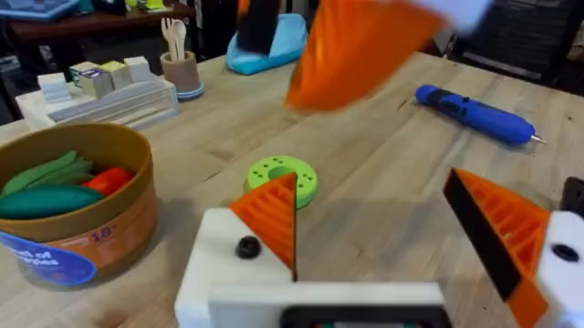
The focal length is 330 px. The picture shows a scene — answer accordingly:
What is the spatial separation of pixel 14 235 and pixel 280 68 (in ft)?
1.964

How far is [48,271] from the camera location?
0.276 metres

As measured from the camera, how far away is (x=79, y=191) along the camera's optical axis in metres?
0.262

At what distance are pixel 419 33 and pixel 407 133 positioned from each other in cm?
46.1

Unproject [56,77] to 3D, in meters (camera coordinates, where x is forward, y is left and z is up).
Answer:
(0.453, 0.318, 0.122)

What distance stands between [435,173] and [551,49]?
1394 mm

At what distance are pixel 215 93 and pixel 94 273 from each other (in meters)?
0.408

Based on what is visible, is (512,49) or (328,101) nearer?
(328,101)

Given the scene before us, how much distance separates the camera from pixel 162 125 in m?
0.526

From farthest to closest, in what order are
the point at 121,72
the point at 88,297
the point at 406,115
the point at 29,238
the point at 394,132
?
1. the point at 406,115
2. the point at 394,132
3. the point at 121,72
4. the point at 88,297
5. the point at 29,238

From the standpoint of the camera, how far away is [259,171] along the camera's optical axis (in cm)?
41.9

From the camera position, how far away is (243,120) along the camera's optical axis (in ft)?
1.815

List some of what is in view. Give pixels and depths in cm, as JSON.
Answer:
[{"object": "blue label", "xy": [46, 260], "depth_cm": 26.3}, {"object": "blue screwdriver", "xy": [474, 115], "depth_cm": 56.4}, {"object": "green disc", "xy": [306, 180], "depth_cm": 41.2}, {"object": "bucket", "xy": [109, 214], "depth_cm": 26.3}]

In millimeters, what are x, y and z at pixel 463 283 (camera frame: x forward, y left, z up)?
(334, -175, -117)

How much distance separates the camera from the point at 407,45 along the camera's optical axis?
12.7cm

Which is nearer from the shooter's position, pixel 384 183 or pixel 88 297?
pixel 88 297

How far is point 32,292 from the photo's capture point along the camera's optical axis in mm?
295

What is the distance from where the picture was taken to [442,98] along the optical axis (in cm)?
60.5
